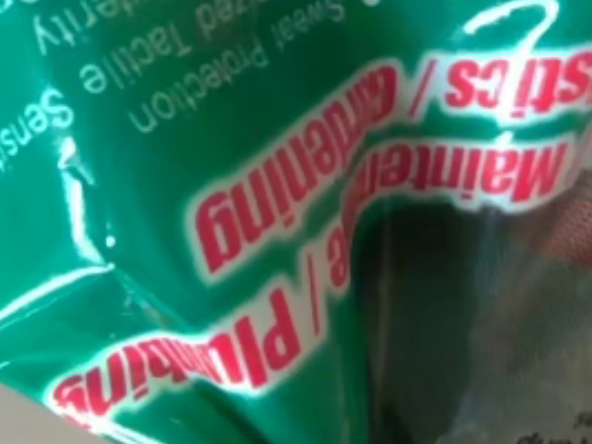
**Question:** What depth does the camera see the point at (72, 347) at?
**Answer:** roughly 2.7 in

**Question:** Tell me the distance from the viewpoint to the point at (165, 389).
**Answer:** roughly 2.7 in

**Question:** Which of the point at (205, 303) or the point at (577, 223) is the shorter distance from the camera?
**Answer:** the point at (205, 303)

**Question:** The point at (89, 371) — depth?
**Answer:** roughly 2.7 in

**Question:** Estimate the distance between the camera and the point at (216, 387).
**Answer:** roughly 2.7 in

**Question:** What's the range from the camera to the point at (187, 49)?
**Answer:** roughly 2.6 in

